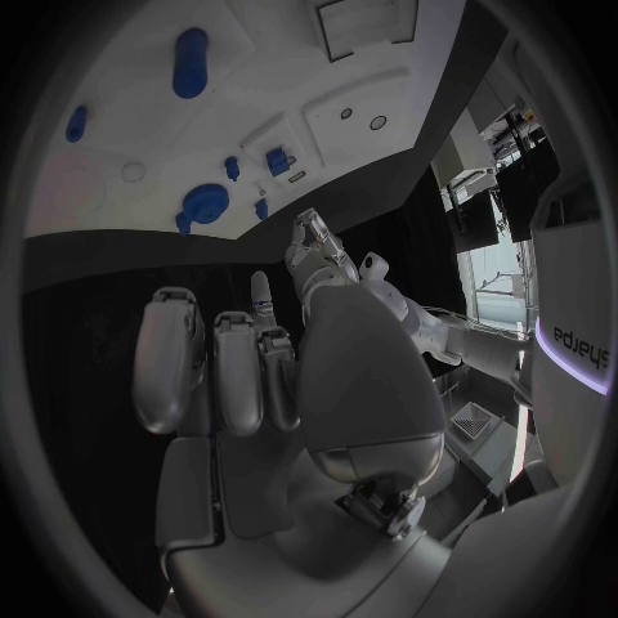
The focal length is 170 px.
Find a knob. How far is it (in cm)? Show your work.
Position in the image: (205, 201)
Opposite edges: (206, 184), (206, 223)
Size in the image = 223 - 184 = 39 px
Actual size ≈ 4.3 cm
Depth = focal length * actual size / size in the image = 170 * 4.3 / 39 = 18.7 cm
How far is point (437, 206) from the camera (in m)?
1.067
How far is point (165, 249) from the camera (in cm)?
24.5
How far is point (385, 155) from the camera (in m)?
0.227
